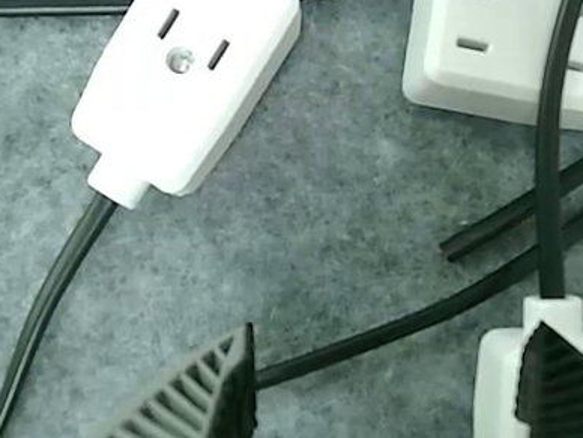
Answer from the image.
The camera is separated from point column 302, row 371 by 13.0 cm.
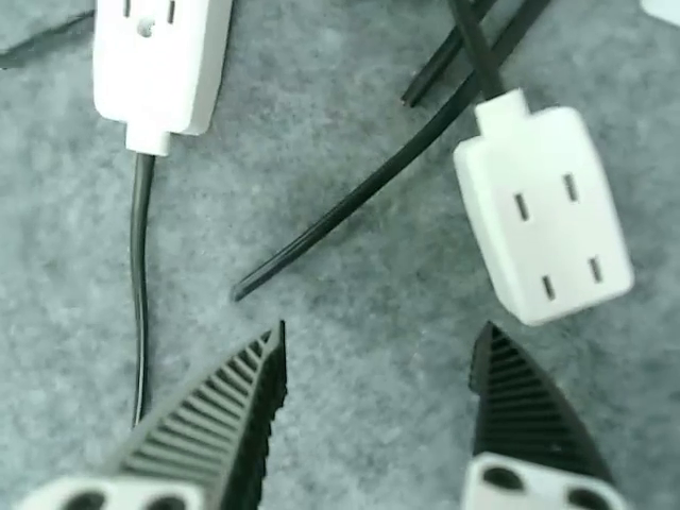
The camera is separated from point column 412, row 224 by 11.9 cm.
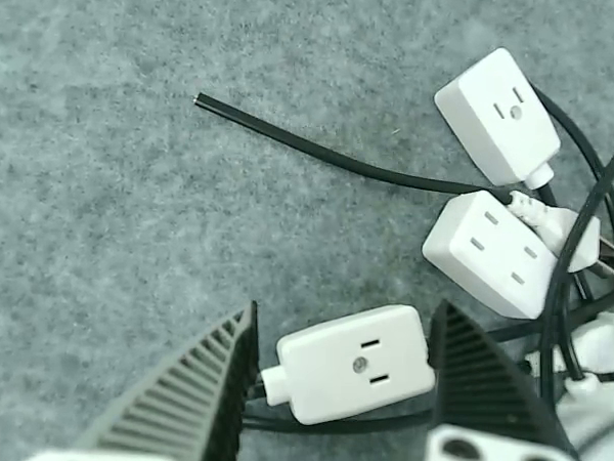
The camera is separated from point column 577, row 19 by 16.2 cm.
